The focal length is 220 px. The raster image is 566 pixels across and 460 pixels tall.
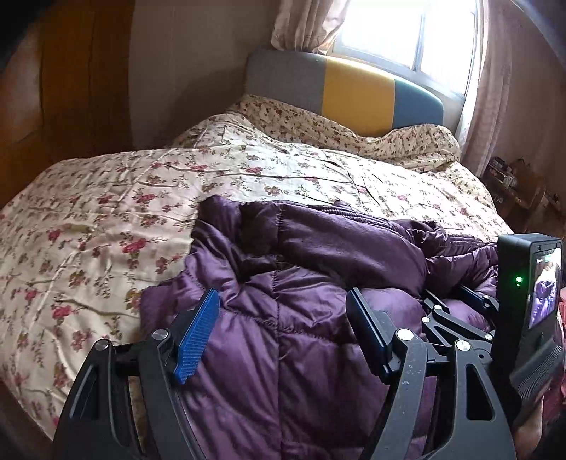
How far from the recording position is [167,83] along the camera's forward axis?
104.3 cm

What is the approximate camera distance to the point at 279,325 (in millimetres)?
112

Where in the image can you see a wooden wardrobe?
[53, 88]

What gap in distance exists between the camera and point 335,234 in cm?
16.1

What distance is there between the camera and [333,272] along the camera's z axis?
148mm

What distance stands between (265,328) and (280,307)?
15 mm

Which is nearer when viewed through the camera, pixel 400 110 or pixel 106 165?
pixel 106 165

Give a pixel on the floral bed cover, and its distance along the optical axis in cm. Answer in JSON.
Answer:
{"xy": [107, 218], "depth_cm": 23.1}

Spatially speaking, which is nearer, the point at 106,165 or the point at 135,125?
the point at 106,165

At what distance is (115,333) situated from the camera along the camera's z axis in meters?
0.130

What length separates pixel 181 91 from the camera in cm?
109.5

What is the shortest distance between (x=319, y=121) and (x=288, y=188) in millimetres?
711

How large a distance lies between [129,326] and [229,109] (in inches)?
39.08

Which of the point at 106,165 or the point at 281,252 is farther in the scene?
the point at 106,165

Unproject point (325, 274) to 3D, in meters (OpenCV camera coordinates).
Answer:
(0.029, 0.027, 0.145)

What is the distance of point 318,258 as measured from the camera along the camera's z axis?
0.487ft

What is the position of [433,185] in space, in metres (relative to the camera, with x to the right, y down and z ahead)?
(0.408, -0.136, 0.475)

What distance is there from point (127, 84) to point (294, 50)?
1.221m

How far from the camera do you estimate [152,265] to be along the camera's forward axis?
0.192 meters
